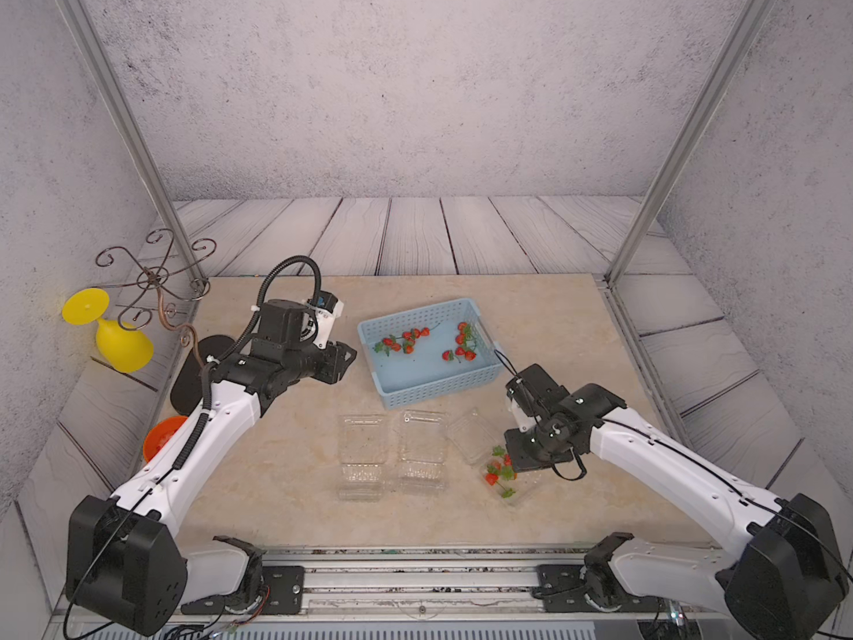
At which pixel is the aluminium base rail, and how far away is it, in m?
(385, 579), 0.760 m
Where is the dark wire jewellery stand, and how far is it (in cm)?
(156, 274), 80.2 cm
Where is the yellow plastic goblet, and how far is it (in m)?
(123, 347), 0.789 m
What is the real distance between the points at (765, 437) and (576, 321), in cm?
44.6
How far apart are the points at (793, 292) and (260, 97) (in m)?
1.034
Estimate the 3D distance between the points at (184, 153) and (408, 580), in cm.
98.7
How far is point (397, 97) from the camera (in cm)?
89.9
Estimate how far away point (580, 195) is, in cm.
108.1
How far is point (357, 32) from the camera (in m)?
0.812
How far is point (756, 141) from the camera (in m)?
0.794
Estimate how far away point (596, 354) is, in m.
1.070
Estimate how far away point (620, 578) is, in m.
0.623
